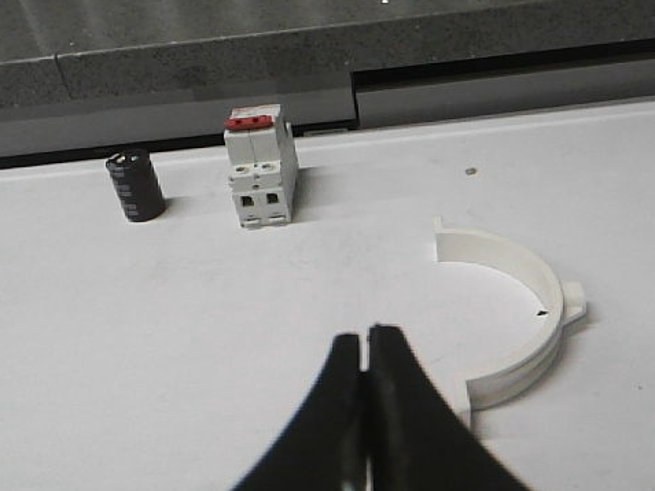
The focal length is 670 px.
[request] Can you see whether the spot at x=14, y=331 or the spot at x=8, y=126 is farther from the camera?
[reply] Looks like the spot at x=8, y=126.
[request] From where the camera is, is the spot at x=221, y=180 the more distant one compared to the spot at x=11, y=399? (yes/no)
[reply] yes
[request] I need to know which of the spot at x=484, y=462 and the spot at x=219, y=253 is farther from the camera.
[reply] It's the spot at x=219, y=253.
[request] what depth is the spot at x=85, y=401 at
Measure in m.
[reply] Roughly 0.366 m.
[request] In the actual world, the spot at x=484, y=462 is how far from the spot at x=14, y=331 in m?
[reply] Just about 0.405 m.
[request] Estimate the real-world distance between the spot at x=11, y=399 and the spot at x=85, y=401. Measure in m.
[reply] They're about 0.043 m apart.
